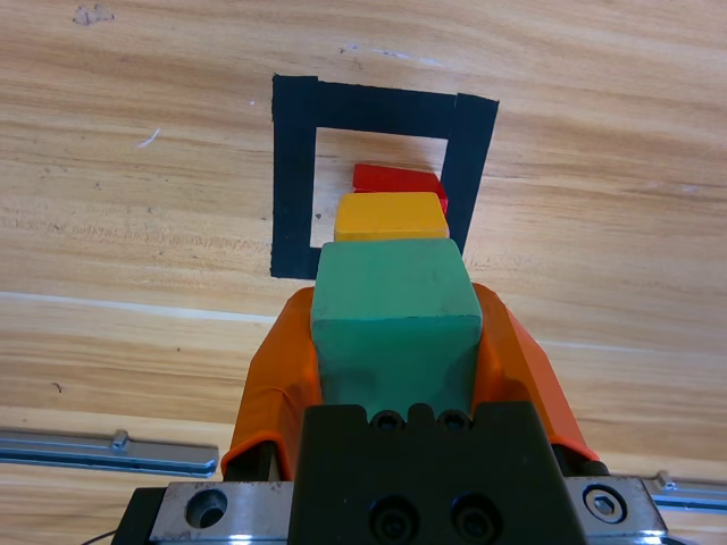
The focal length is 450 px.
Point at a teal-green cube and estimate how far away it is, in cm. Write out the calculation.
Pixel: (398, 312)
Edges: (311, 331), (480, 326)
Size in pixels = sqrt((480 - 311)**2 + (331 - 326)**2) = 169 px
Real size ~ 4.1 cm
Distance from the camera = focal length * real size / size in pixels = 450 * 4.1 / 169 = 10.9 cm
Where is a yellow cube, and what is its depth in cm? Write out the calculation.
Pixel: (369, 216)
Edges: (337, 217), (442, 214)
Size in pixels = sqrt((442 - 337)**2 + (217 - 214)**2) = 105 px
Real size ~ 3.6 cm
Distance from the camera = focal length * real size / size in pixels = 450 * 3.6 / 105 = 15.4 cm
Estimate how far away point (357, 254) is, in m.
0.130
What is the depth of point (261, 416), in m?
0.092
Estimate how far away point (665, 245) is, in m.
0.237
